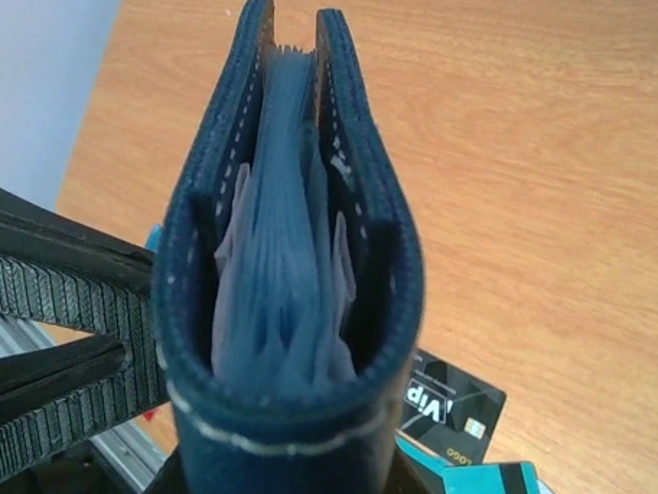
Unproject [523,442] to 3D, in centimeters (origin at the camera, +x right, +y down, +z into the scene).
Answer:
(10.7, 10.8, 33.2)

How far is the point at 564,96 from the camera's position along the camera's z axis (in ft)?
1.109

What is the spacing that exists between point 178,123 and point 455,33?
28.6 cm

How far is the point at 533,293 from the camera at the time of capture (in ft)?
1.107

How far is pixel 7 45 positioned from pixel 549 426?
662 mm

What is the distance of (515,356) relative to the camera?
339 mm

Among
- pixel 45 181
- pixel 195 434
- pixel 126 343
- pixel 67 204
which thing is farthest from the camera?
pixel 45 181

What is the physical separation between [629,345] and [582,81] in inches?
5.85

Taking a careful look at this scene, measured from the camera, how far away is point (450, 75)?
381 mm

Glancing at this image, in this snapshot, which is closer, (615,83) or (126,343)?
(126,343)

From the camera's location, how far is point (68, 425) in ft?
0.296

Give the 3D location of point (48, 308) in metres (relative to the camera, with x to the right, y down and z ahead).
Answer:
(-0.041, 0.009, 0.080)

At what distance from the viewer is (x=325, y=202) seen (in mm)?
68

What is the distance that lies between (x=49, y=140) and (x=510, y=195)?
58.6 centimetres

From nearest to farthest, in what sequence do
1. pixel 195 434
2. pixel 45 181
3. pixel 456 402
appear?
pixel 195 434 < pixel 456 402 < pixel 45 181

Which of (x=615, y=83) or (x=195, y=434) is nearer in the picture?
(x=195, y=434)

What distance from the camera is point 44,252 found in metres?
0.081

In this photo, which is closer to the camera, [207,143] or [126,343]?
[207,143]

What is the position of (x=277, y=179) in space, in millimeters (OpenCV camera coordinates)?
(-6, -8, 67)

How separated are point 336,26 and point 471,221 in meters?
0.295

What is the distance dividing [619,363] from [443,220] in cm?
12.6

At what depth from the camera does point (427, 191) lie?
0.382m

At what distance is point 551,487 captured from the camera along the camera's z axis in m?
0.322
